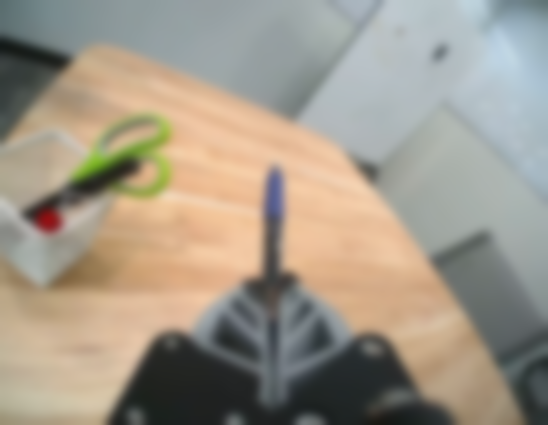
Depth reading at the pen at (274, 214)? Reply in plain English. I'd estimate 16.6 cm.
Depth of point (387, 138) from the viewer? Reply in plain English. Around 269.0 cm.
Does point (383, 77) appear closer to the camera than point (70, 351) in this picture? No.
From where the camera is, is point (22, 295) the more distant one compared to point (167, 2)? No.
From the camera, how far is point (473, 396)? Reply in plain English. Roughly 54.3 cm.
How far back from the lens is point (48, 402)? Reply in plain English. It's 19.4 cm away.
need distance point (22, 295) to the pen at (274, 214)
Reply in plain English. That's roughly 26.0 cm.
